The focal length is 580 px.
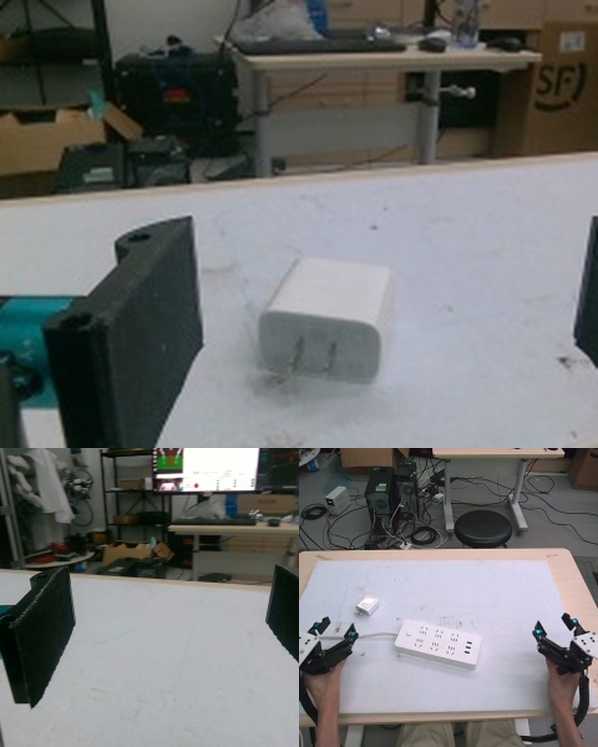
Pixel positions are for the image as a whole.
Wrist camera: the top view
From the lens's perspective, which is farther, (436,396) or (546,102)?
(546,102)

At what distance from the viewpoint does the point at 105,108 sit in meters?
2.560

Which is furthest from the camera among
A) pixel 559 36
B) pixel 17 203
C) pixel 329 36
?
pixel 559 36

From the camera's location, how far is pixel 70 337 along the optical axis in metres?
0.070

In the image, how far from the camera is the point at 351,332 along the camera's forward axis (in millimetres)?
212

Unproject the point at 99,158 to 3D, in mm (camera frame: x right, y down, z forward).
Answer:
(-553, -181, 1674)

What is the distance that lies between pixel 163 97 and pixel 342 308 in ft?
9.028

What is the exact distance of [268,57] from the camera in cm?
144.4

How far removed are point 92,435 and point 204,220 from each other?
1.017 feet

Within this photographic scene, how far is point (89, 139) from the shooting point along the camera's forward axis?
234.4 centimetres

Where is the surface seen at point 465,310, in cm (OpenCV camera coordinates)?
(7.9, 4.1, 26.9)

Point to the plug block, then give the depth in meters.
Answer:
(327, 318), 0.214 meters

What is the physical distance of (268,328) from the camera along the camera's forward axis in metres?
0.221

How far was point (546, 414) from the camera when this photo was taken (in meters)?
0.202

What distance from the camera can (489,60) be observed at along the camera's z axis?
149.8 cm

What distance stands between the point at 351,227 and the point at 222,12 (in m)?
2.895

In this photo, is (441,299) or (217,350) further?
(441,299)

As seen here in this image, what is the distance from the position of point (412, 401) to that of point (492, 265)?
127 millimetres
